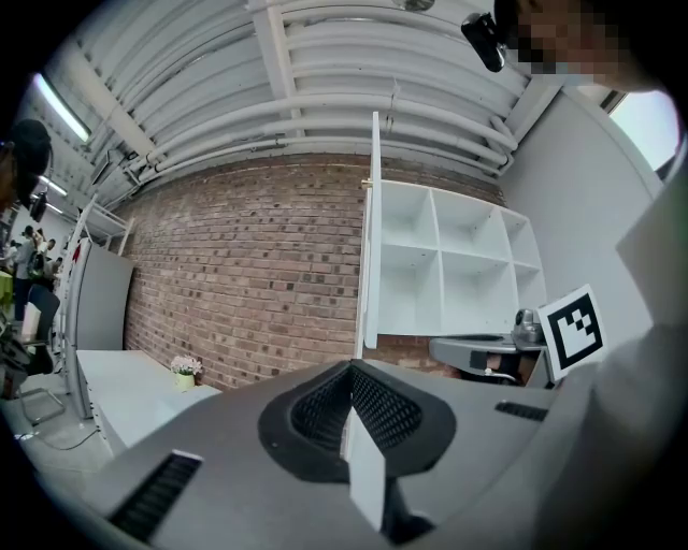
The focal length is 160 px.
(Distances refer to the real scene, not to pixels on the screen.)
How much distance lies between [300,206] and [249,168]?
69.8cm

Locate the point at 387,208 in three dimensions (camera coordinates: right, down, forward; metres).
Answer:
(0.216, -0.350, 0.800)

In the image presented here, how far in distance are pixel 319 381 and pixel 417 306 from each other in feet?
2.357

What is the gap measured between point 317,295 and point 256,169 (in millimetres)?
1163

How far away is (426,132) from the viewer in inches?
31.48

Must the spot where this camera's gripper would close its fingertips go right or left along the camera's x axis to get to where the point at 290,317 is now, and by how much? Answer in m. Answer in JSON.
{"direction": "left", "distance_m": 0.295}

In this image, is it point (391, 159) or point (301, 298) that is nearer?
point (301, 298)

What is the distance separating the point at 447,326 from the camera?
71.4cm

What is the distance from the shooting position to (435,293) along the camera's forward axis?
1.809 feet

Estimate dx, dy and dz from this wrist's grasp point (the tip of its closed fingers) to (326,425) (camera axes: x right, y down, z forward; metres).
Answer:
(-0.020, 0.035, -0.035)

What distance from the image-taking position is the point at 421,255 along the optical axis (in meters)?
0.615

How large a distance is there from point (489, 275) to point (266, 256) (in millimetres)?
1219

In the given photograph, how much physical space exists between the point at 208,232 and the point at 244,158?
77.8cm

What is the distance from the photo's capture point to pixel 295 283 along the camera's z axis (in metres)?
0.846

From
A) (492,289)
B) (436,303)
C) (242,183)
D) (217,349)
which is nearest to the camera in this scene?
(436,303)

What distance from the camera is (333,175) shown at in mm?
1036

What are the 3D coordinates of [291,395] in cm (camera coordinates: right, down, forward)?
(-2.5, 5.6, 6.3)

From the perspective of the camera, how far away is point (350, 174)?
1.036 metres

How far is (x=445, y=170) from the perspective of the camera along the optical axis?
1.071 metres

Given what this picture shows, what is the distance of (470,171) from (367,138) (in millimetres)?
956

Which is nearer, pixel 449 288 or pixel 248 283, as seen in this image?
pixel 449 288

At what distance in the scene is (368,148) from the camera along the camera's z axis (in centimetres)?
109.0

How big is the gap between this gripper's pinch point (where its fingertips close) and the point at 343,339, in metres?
0.717

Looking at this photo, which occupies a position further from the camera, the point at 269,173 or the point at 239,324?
the point at 269,173

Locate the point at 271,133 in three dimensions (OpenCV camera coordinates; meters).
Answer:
(-0.548, -1.044, 0.903)

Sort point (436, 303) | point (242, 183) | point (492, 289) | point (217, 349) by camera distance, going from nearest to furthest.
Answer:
point (436, 303)
point (492, 289)
point (217, 349)
point (242, 183)

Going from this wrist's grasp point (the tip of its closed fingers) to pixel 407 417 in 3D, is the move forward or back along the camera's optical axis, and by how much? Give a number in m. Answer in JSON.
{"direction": "back", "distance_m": 0.054}
